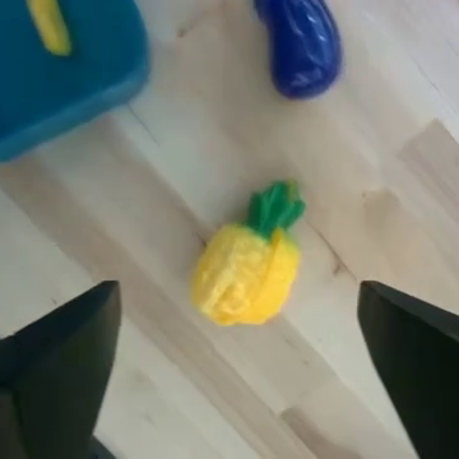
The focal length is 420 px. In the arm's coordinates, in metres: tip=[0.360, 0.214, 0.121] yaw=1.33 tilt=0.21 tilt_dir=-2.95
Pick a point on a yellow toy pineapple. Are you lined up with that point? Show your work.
Yellow toy pineapple: at (249, 260)
Going straight down, the gripper lands at: (251, 234)
Gap right in the picture ≈ 0.000 m
Gap up in the picture ≈ -0.012 m
Picture right, in the arm's axes = (cos(yaw), sin(yaw)) = (cos(1.33), sin(1.33)) = (0.238, 0.971)
Picture up, in the arm's axes = (-sin(yaw), cos(yaw)) = (-0.971, 0.238)
Move = gap right × picture right + gap up × picture up = 0.000 × (0.238, 0.971) + (-0.012) × (-0.971, 0.238) = (0.012, -0.003) m
Goal = tip + move = (0.360, 0.214) + (0.012, -0.003) = (0.372, 0.211) m
Length of the move = √(0.012² + (-0.003)²) = 0.012 m
Lined up (within 0.02 m)? 0.012 < 0.02, so yes
